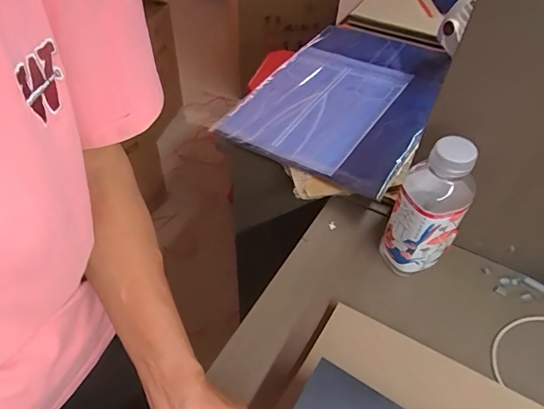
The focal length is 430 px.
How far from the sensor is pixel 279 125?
0.707 m

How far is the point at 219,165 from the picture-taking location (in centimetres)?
177.7

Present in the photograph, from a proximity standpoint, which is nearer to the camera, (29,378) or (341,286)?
(29,378)

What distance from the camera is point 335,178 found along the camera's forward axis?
627mm

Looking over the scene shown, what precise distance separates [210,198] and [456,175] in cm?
138.9

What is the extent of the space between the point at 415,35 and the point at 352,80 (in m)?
0.214

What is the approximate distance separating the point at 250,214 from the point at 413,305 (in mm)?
361

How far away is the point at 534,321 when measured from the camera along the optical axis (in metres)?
0.511

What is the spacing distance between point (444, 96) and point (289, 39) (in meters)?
1.515

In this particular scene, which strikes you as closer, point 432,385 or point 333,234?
point 432,385

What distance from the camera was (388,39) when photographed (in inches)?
34.90

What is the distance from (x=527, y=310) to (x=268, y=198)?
0.399 metres

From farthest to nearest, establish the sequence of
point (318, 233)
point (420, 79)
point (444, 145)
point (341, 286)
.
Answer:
point (420, 79)
point (318, 233)
point (341, 286)
point (444, 145)

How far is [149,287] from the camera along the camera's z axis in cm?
33.4

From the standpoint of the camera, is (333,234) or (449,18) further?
(449,18)

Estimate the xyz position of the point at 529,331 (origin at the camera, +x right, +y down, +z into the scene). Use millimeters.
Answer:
(297, 150, 511)

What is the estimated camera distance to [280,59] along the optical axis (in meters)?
1.880

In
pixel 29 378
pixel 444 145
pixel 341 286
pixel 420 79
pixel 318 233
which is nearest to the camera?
pixel 29 378

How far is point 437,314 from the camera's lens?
51.3 centimetres

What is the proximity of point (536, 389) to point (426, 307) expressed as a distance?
141mm

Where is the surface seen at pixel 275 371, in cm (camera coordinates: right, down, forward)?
(0.4, 19.3, 47.6)

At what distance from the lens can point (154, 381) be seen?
32.0cm

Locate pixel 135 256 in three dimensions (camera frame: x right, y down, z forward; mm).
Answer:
(-112, 43, 337)
